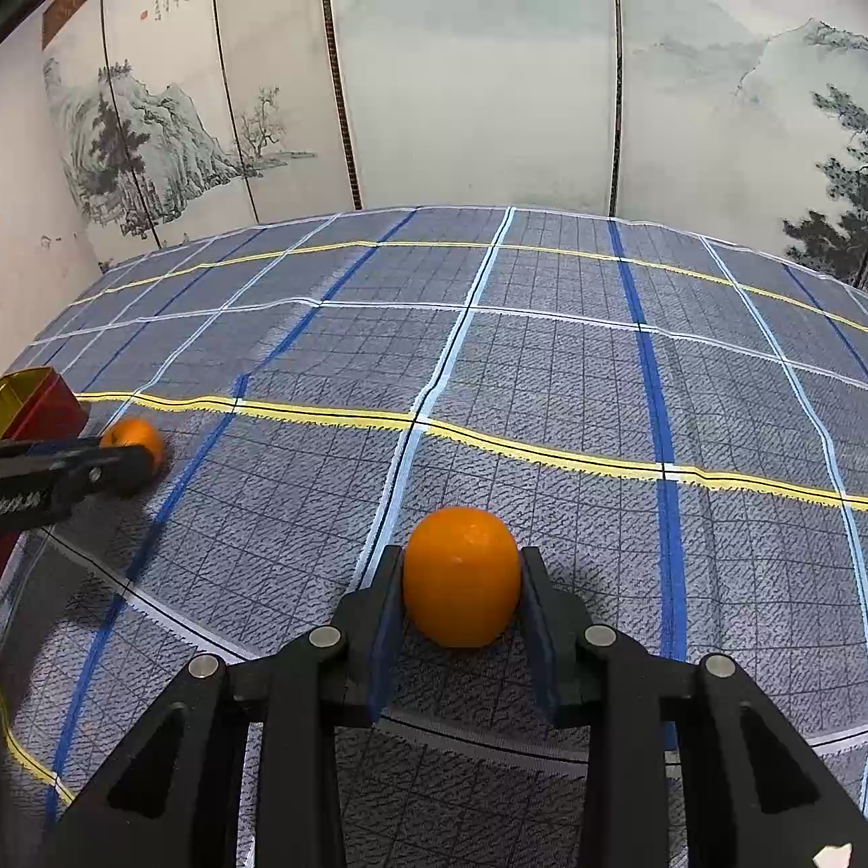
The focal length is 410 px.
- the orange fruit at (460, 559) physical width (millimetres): 30
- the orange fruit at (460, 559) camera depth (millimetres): 97
